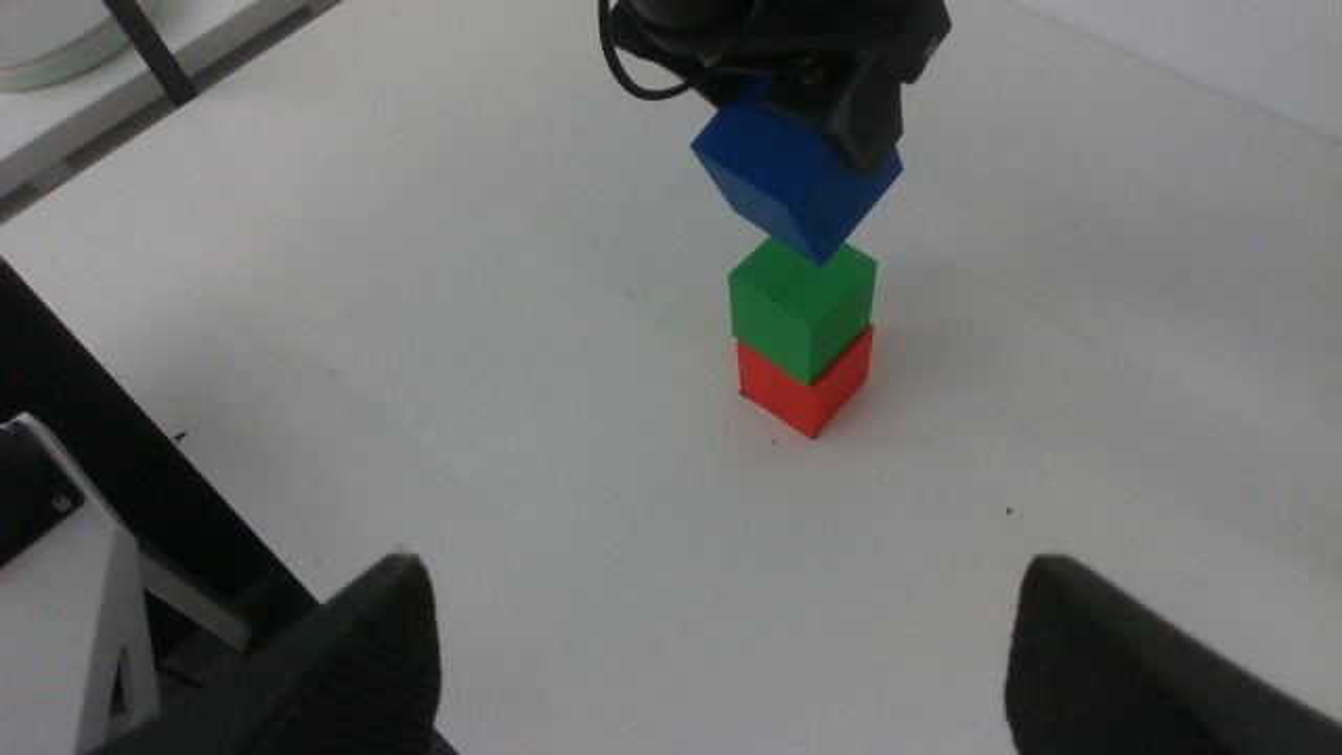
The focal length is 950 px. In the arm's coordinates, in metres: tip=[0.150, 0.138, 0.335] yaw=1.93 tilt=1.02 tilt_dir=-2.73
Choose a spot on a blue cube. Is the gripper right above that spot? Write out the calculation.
Blue cube: at (797, 179)
Going straight down, the gripper lands: below the image
Error right in the image ≈ 0.029 m
Error up in the image ≈ 0.195 m
Image right, in the arm's axes = (cos(yaw), sin(yaw)) = (cos(1.93), sin(1.93)) = (-0.352, 0.936)
Image up, in the arm's axes = (-sin(yaw), cos(yaw)) = (-0.936, -0.352)
Move = error right × image right + error up × image up = 0.029 × (-0.352, 0.936) + 0.195 × (-0.936, -0.352) = (-0.193, -0.041) m
New position = tip + move = (0.150, 0.138) + (-0.193, -0.041) = (-0.043, 0.097) m
Length of the move = √((-0.193)² + (-0.041)²) = 0.197 m
Lined up (within 0.02 m)? 0.197 ≥ 0.02, so no
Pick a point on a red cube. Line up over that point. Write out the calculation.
Red cube: at (804, 389)
Going straight down, the gripper lands: below the image
Error right in the image ≈ 0.040 m
Error up in the image ≈ 0.236 m
Image right, in the arm's axes = (cos(yaw), sin(yaw)) = (cos(1.93), sin(1.93)) = (-0.352, 0.936)
Image up, in the arm's axes = (-sin(yaw), cos(yaw)) = (-0.936, -0.352)
Move = error right × image right + error up × image up = 0.040 × (-0.352, 0.936) + 0.236 × (-0.936, -0.352) = (-0.235, -0.046) m
New position = tip + move = (0.150, 0.138) + (-0.235, -0.046) = (-0.085, 0.092) m
Length of the move = √((-0.235)² + (-0.046)²) = 0.239 m
Lined up already (within 0.02 m)? 0.239 ≥ 0.02, so no
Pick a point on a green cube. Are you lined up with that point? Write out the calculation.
Green cube: at (799, 305)
Going straight down, the gripper lands: below the image
Error right in the image ≈ 0.036 m
Error up in the image ≈ 0.242 m
Image right, in the arm's axes = (cos(yaw), sin(yaw)) = (cos(1.93), sin(1.93)) = (-0.352, 0.936)
Image up, in the arm's axes = (-sin(yaw), cos(yaw)) = (-0.936, -0.352)
Move = error right × image right + error up × image up = 0.036 × (-0.352, 0.936) + 0.242 × (-0.936, -0.352) = (-0.239, -0.051) m
New position = tip + move = (0.150, 0.138) + (-0.239, -0.051) = (-0.089, 0.087) m
Length of the move = √((-0.239)² + (-0.051)²) = 0.244 m
Lined up (within 0.02 m)? 0.244 ≥ 0.02, so no
